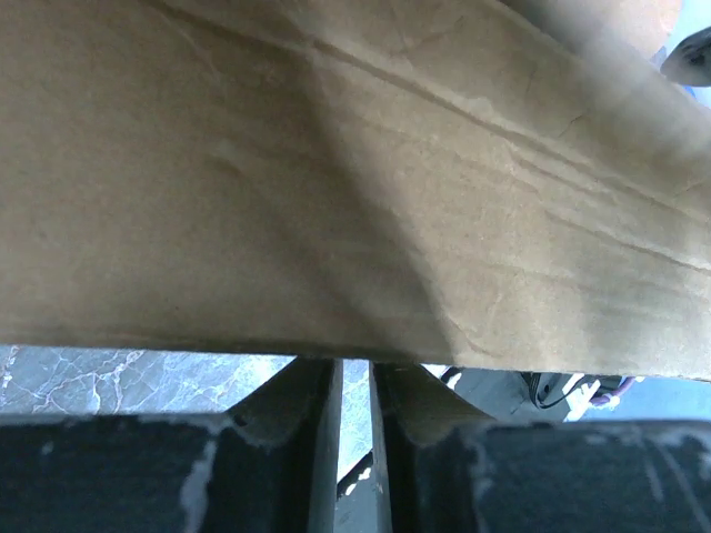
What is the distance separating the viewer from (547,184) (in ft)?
0.286

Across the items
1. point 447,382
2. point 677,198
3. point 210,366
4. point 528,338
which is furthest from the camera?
point 447,382

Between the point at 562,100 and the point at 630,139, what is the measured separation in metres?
0.023

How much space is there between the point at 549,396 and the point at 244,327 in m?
0.373

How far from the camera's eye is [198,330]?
56 millimetres

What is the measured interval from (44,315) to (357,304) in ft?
0.121

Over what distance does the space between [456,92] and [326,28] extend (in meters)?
0.023

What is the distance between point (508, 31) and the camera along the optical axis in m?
0.076

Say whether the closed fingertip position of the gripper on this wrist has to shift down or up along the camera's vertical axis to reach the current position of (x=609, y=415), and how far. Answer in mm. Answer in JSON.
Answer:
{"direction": "down", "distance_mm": 120}

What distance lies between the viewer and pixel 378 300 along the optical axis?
0.069 metres

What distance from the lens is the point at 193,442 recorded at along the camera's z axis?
0.109 ft

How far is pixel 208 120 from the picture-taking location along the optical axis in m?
0.054

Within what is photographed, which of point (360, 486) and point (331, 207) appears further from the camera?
point (360, 486)

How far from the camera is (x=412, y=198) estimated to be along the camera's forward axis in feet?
0.233

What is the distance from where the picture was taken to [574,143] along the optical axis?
0.294ft

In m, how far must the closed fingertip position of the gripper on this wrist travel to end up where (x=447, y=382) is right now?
0.199

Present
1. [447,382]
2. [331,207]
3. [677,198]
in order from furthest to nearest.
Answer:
[447,382] > [677,198] > [331,207]

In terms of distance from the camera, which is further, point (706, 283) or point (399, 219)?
point (706, 283)

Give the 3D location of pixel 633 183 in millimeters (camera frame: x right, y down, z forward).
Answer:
(60, -18, 102)

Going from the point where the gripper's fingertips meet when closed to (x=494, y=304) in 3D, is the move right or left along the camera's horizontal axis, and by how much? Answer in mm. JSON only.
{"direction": "right", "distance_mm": 24}

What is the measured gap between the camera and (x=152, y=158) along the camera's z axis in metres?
0.052

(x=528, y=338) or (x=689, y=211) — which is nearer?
(x=528, y=338)

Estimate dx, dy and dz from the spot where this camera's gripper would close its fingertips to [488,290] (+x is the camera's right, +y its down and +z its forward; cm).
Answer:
(2.3, -1.5, -6.8)

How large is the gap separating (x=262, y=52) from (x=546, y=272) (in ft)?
0.206

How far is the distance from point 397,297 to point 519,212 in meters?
0.030

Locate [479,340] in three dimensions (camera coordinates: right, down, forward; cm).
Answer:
(2.1, 1.3, 8.1)

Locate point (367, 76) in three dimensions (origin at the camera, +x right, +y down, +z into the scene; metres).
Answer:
(0.002, -0.026, 0.065)
